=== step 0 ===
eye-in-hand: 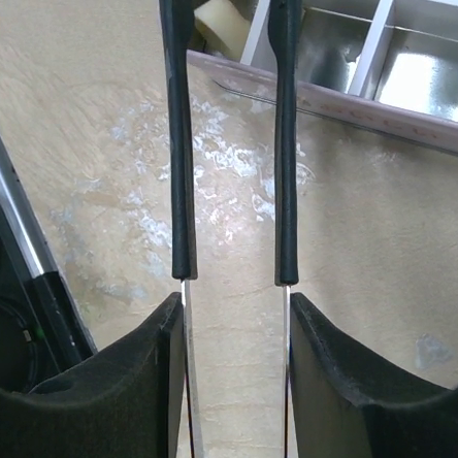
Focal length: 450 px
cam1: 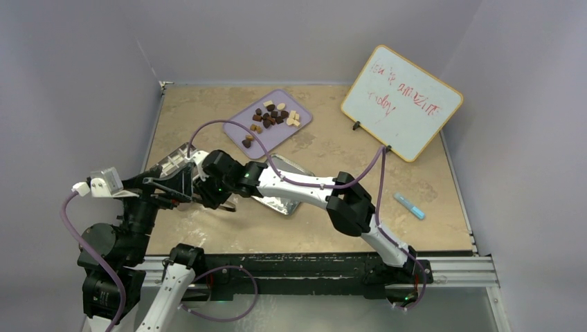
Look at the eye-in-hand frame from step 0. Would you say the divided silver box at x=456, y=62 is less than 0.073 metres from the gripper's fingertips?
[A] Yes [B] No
[B] No
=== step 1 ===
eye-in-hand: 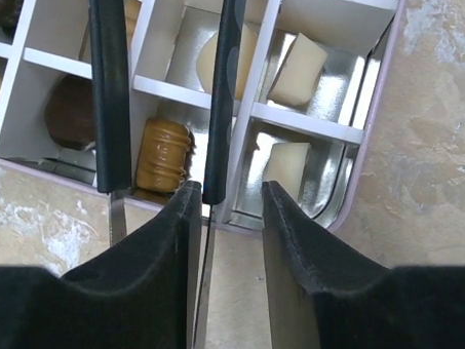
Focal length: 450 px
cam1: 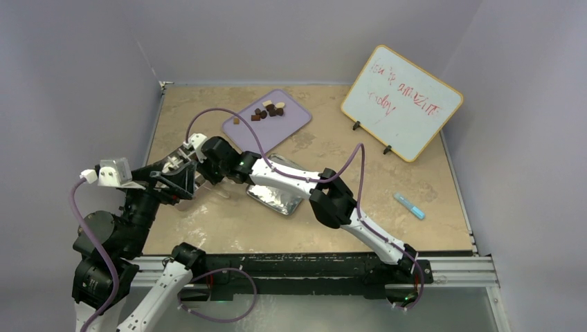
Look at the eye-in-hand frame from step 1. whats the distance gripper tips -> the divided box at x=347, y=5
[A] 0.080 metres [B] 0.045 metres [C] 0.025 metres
[A] 0.080 metres
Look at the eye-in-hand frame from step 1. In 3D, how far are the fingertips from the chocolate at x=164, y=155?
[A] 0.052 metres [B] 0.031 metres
[A] 0.052 metres
